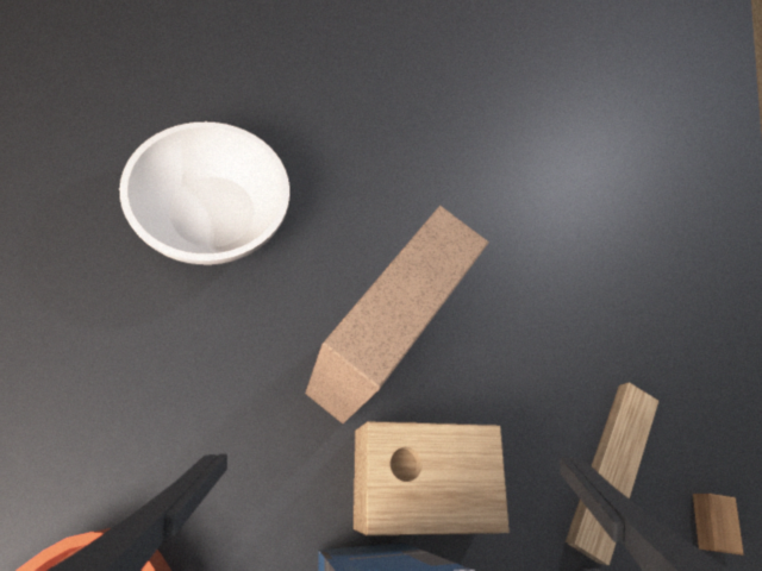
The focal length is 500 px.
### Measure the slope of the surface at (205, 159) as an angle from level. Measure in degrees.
45

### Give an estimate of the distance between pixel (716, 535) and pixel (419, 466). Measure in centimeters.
21

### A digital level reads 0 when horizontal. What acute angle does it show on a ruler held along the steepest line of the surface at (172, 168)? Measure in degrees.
47

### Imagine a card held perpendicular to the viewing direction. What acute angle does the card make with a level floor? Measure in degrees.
25

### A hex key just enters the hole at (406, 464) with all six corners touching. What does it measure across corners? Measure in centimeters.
2

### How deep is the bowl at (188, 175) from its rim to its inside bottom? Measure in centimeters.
3

